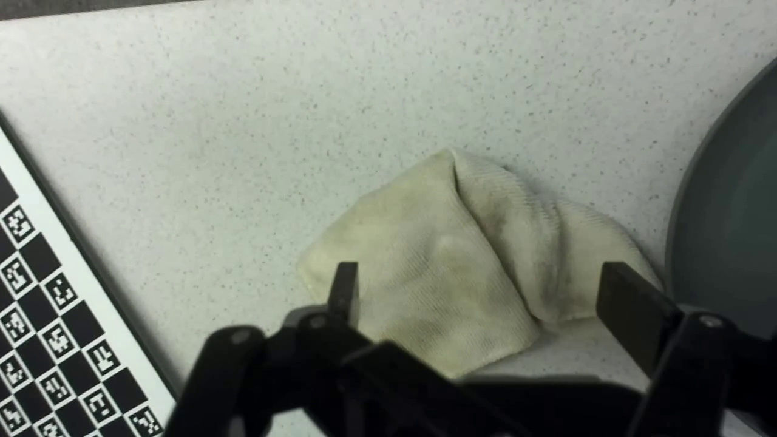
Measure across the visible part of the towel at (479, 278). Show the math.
Actual span ≈ 12.9 cm
Opposite edges: (424, 160), (514, 352)
Apparent span = √((514 − 424)² + (352 − 160)²) = 212 px
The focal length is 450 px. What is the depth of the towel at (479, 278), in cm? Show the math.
Distance from the camera = focal length × actual span / apparent span = 450 × 12.9 / 212 = 27.4 cm
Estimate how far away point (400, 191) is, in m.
0.256
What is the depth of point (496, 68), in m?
0.257
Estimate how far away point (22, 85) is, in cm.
32.7
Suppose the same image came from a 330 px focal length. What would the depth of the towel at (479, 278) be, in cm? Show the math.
Distance from the camera = focal length × actual span / apparent span = 330 × 12.9 / 212 = 20.1 cm
